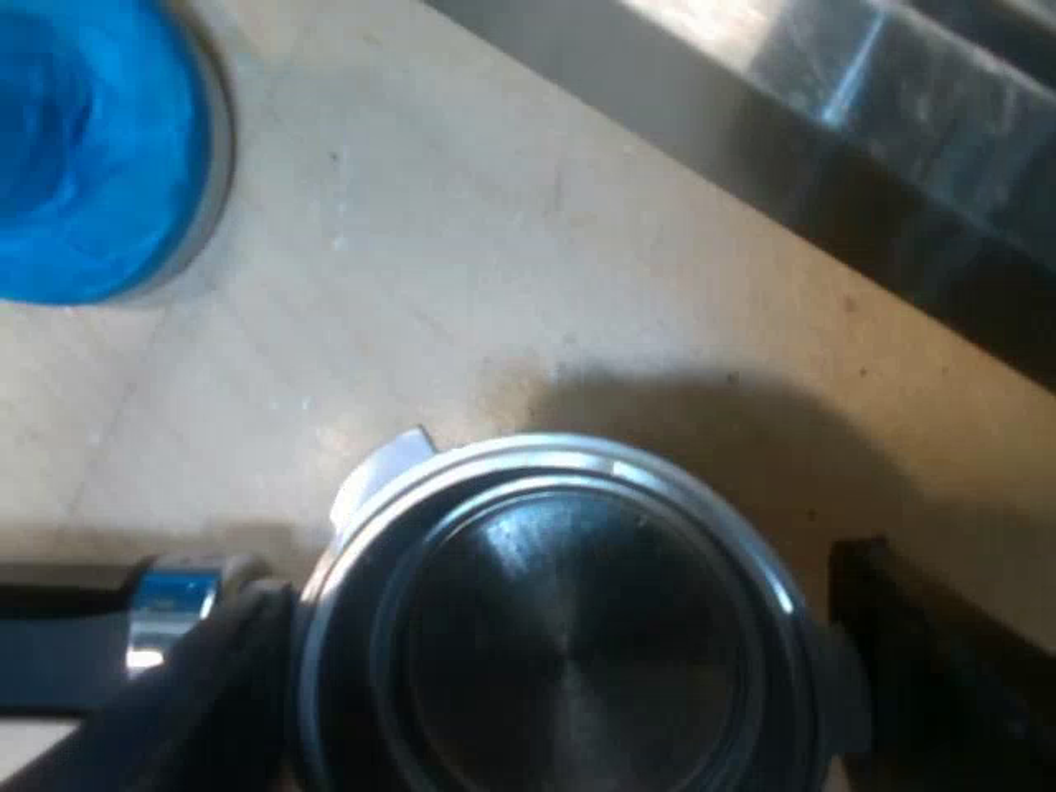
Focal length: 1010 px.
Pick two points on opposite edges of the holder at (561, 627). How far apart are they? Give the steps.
True size ≈ 5.3 cm
Edges: (296, 610), (806, 610)
Size in pixels = 806 − 296 = 510 px
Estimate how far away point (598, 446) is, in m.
0.108
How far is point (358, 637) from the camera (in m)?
0.113
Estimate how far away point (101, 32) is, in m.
0.136
